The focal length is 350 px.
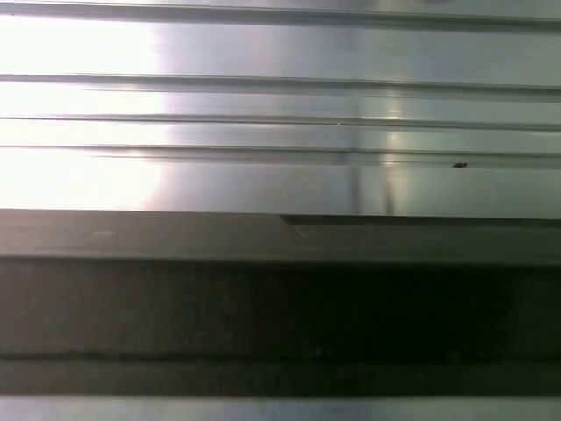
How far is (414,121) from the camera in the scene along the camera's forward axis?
210 mm

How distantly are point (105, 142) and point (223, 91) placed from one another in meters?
0.076

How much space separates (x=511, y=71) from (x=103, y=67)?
23.7 centimetres

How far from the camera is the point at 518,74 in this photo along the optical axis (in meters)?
0.205

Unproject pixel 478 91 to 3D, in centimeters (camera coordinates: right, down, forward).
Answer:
(12.0, -7.4, 20.8)

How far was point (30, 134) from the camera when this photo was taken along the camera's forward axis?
202mm

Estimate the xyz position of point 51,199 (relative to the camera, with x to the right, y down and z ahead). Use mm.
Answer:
(-142, -9, 215)

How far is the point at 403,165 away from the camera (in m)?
0.223

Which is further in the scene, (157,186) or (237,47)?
(157,186)

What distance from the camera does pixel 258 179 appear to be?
0.721 ft

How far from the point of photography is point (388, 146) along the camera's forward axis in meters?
0.215

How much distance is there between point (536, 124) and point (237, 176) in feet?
0.623

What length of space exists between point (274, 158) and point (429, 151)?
98 millimetres

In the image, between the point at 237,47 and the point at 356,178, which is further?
the point at 356,178

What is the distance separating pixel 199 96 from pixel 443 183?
163 millimetres

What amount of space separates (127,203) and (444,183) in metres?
0.204

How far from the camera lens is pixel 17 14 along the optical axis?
0.191 meters

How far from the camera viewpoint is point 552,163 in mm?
227

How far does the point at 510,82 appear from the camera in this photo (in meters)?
0.204

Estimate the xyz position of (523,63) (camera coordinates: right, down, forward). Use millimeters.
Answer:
(146, -90, 205)

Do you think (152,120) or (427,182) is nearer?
(152,120)
